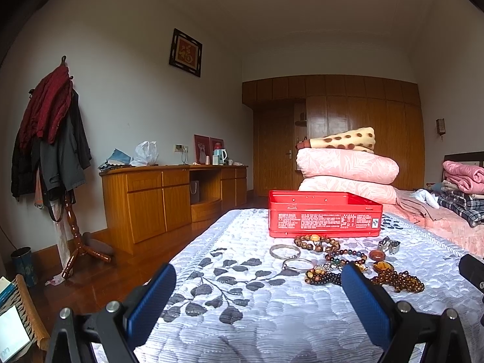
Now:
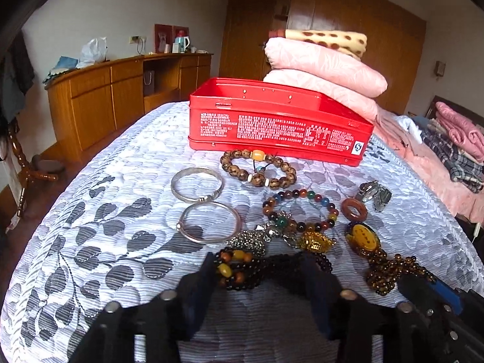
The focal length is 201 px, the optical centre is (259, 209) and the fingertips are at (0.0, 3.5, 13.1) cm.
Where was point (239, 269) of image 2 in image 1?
[318, 276]
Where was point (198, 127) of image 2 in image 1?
[276, 222]
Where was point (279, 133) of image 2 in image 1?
[326, 223]
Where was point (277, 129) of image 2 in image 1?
[324, 220]
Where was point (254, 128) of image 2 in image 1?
[311, 221]
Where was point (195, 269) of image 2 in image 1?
[297, 281]
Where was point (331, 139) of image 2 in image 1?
[357, 221]
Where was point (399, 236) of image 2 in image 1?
[408, 262]
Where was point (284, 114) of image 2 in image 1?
[327, 211]
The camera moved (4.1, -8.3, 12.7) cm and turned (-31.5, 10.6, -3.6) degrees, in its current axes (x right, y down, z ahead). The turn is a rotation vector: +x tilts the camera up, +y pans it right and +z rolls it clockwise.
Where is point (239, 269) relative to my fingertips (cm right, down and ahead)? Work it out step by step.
In image 1: (318, 276)
Lens distortion: too large to triangulate
Estimated depth ≈ 11.1 cm
Right of the camera = (x − centre x) × depth ÷ focal length = (239 − 259) × 11.1 ÷ 201 = -1.1 cm
Down from the camera = (y − centre y) × depth ÷ focal length = (269 − 209) × 11.1 ÷ 201 = 3.3 cm
From the fingertips = (right, down, depth) − fingertips = (-1.1, 3.3, 11.1) − (0.0, 3.5, 13.1) = (-1.1, -0.2, -2.0) cm
Between the fingers? yes
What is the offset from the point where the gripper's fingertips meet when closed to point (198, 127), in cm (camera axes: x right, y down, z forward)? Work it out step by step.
In image 1: (276, 222)
Lens distortion: too large to triangulate
Estimated depth ≈ 21.3 cm
Right of the camera ≈ -7.2 cm
Down from the camera ≈ -9.6 cm
From the fingertips = (right, down, depth) − fingertips = (-7.2, -9.6, 21.3) − (0.0, 3.5, 13.1) = (-7.2, -13.1, 8.2) cm
Between the fingers? no
